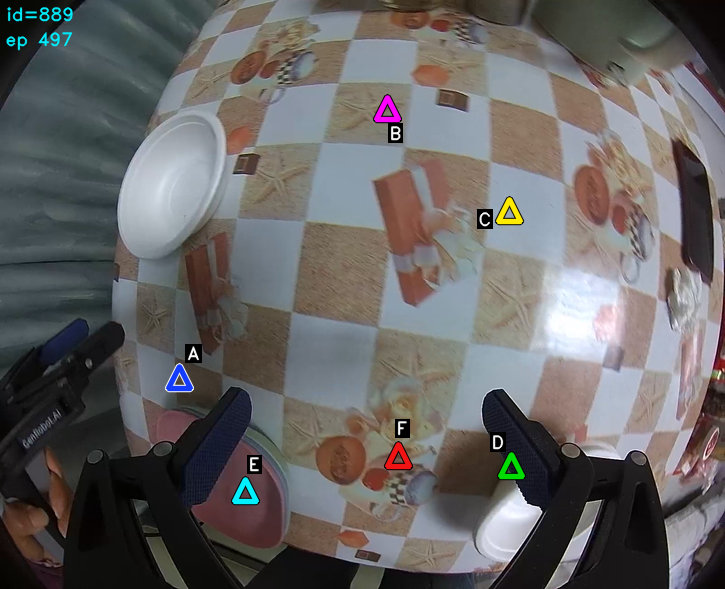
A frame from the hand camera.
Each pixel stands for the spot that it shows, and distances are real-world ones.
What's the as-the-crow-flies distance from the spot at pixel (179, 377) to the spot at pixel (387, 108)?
About 0.301 m.

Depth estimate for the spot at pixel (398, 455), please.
About 0.194 m.

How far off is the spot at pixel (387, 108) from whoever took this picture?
About 0.182 m.

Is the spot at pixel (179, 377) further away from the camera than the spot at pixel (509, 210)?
Yep.

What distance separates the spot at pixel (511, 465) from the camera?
About 0.073 m.

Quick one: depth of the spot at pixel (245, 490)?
About 0.199 m.

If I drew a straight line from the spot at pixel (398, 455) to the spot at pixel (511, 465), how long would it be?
About 0.137 m.

